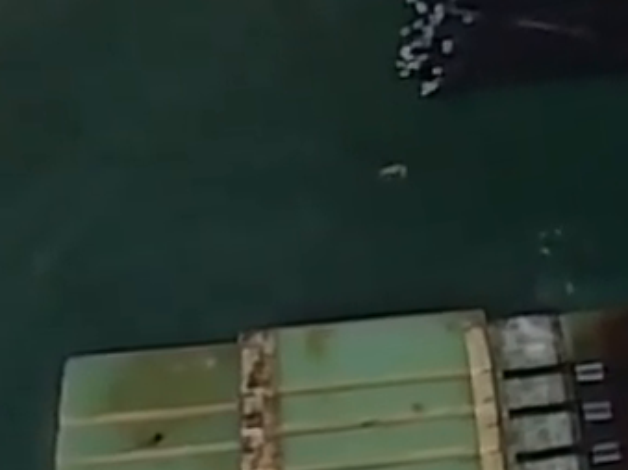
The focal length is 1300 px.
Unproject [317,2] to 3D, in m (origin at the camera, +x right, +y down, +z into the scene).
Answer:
(0.002, -0.078, 0.445)

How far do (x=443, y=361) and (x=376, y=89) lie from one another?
11.4 cm

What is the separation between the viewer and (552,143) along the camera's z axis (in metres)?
0.396

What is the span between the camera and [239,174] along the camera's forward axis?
1.319 ft

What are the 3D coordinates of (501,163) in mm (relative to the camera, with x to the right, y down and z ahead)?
(57, -22, 394)

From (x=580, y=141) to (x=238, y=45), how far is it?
117mm

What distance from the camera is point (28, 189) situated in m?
0.404

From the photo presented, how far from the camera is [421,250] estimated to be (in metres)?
0.374

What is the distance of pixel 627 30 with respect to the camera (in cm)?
41.9

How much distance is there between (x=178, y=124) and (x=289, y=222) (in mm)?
54

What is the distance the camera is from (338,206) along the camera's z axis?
389 mm

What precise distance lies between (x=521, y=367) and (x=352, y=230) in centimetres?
7.1

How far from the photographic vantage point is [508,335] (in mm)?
346

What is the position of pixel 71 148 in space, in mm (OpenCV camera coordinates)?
(-71, -26, 413)

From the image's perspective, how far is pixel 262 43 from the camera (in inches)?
17.11

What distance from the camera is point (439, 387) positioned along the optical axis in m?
0.332
